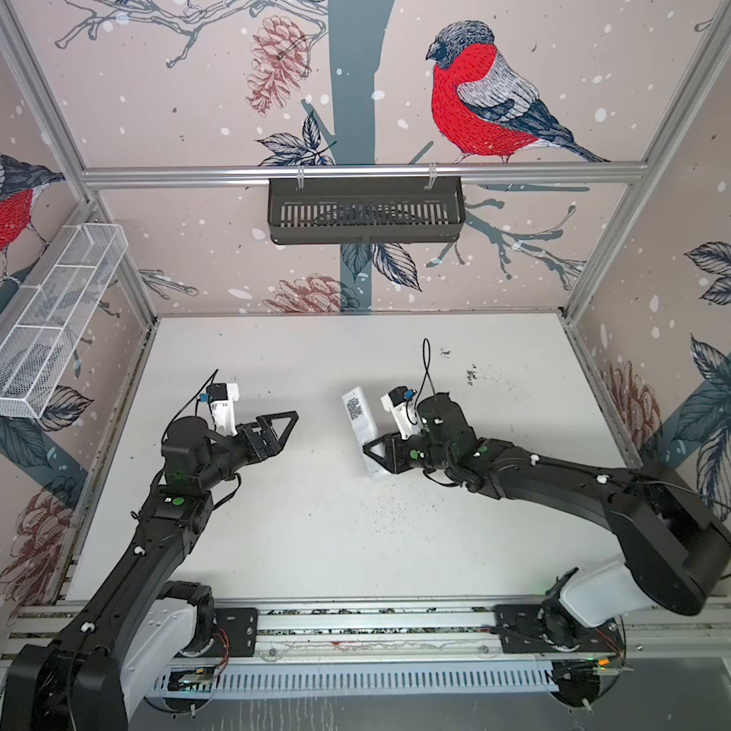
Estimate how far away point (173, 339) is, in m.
1.22
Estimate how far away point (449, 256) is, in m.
1.16
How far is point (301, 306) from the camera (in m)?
1.28
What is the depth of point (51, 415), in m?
0.89
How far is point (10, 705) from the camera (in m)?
0.40
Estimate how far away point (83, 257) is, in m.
0.94
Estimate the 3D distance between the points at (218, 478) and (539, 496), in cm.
46.2
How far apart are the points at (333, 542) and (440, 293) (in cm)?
72.0
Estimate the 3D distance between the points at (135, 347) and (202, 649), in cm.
81.2
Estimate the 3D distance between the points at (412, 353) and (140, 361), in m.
0.75
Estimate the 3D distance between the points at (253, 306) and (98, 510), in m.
0.64
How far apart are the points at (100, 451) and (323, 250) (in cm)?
73.1
